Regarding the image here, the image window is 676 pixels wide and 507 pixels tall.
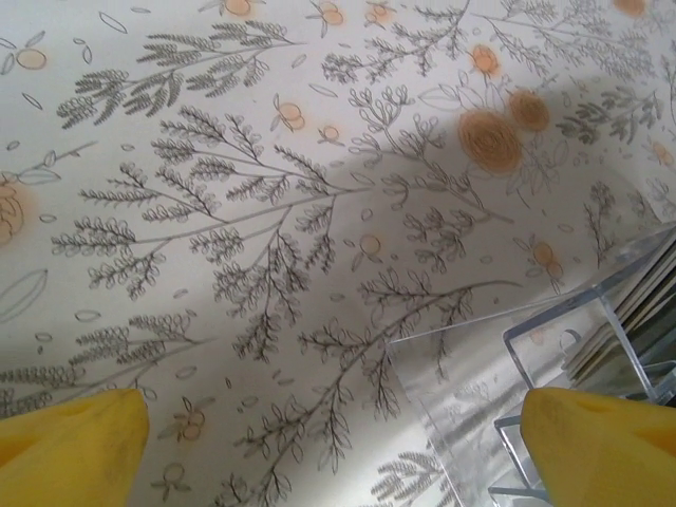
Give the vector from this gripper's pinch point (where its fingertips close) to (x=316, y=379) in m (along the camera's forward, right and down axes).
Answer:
(0.058, -0.011, 0.012)

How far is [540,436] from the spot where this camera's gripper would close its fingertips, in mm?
47

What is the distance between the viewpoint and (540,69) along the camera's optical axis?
251 millimetres

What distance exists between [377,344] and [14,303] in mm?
124

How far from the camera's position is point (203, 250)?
0.152 metres

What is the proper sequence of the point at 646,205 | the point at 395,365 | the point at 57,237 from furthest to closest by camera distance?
the point at 646,205 → the point at 395,365 → the point at 57,237

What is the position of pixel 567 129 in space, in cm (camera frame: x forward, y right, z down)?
(24.2, 13.4, -7.4)

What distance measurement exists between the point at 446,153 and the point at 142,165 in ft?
0.454

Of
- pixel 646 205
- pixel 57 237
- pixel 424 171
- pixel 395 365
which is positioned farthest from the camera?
pixel 646 205

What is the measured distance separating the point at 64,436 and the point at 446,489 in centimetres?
13.4

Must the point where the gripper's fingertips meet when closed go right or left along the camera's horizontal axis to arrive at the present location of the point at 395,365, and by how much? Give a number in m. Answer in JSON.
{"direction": "right", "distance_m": 0.020}

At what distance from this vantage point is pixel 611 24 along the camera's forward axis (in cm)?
29.4

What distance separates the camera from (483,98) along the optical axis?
0.742ft

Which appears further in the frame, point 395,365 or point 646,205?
point 646,205

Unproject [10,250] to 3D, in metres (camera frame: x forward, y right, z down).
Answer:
(0.133, -0.108, -0.001)

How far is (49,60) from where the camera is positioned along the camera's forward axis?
6.14 inches

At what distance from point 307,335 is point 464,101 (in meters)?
0.152

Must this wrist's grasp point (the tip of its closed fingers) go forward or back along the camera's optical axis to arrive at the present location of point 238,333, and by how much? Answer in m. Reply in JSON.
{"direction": "forward", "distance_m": 0.054}

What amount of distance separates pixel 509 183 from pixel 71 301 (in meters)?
0.200

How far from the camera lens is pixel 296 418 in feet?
0.476

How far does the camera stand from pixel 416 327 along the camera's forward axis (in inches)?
6.72

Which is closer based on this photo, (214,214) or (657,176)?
(214,214)

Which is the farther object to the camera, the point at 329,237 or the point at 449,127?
the point at 449,127

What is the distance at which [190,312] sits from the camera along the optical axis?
0.145 m

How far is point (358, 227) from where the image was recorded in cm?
17.6

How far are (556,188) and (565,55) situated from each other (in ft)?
0.348

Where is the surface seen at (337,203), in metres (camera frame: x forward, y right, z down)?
(0.177, -0.002, -0.022)
